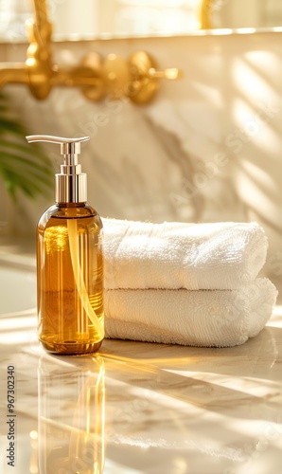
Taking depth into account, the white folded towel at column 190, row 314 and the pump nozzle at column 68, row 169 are eighteen centimetres apart.
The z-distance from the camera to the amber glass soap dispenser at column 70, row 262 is one hundred fourteen centimetres.
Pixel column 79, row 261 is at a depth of one hundred fourteen centimetres.
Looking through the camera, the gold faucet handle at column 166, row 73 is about one hundred sixty centimetres away.
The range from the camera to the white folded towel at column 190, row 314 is one hundred seventeen centimetres.
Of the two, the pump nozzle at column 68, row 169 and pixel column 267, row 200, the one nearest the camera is the pump nozzle at column 68, row 169.
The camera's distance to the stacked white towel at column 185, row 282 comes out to one hundred seventeen centimetres.
